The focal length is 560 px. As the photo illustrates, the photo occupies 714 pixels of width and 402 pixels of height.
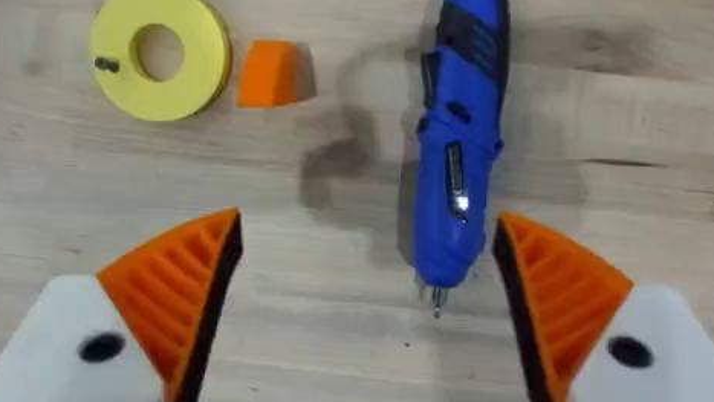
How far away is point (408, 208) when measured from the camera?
1.303 feet

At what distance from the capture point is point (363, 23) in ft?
1.224

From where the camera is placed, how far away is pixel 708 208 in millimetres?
395

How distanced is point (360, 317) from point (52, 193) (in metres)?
0.238

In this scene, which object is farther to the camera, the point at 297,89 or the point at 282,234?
the point at 282,234

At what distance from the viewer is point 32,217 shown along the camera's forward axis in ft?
1.315

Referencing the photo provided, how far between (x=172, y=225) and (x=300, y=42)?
0.157 metres

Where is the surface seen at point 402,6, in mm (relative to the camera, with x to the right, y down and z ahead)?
(31, -130, 371)

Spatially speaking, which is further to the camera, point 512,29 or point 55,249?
point 55,249

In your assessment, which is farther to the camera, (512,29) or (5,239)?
(5,239)

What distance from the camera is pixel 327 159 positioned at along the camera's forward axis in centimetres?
39.1

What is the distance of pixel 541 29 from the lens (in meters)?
0.373

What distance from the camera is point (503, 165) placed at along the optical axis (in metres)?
0.391

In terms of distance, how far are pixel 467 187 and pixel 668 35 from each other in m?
0.174

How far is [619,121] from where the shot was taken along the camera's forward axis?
0.384 metres

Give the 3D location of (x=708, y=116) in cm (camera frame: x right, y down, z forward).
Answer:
(24.0, -5.8, 38.3)

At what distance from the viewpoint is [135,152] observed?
0.391 meters

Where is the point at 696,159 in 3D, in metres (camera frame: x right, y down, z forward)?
(0.235, -0.029, 0.389)

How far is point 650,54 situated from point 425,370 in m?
0.273

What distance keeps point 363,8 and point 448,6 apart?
0.061m

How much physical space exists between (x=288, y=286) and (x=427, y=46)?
7.72 inches
